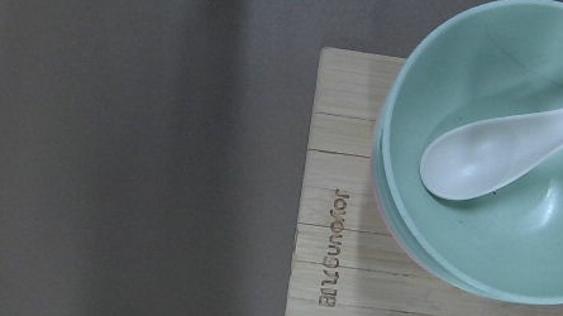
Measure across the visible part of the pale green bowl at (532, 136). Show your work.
Actual size ~ 13.4 cm
Endpoints: (532, 0), (532, 302)
Apparent size = 302 - 0 = 302 px
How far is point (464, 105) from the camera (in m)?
0.307
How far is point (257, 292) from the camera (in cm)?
35.8
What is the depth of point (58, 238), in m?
0.354
